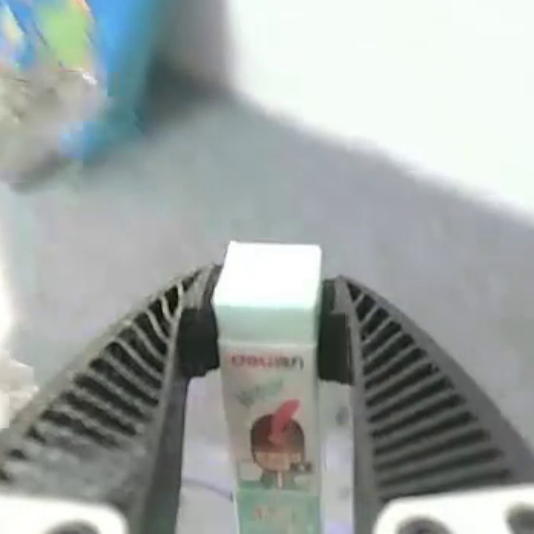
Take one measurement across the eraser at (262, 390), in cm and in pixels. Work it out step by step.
Real size ~ 1.7 cm
Endpoints: (222, 390), (317, 390)
Apparent size = 317 - 222 = 95 px
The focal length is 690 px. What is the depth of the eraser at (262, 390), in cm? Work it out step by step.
Depth = focal length * real size / apparent size = 690 * 1.7 / 95 = 12.3 cm
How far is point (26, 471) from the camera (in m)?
0.079
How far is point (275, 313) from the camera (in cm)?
11.6
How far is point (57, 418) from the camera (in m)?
0.089
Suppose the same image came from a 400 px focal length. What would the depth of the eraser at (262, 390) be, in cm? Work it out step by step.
Depth = focal length * real size / apparent size = 400 * 1.7 / 95 = 7.2 cm
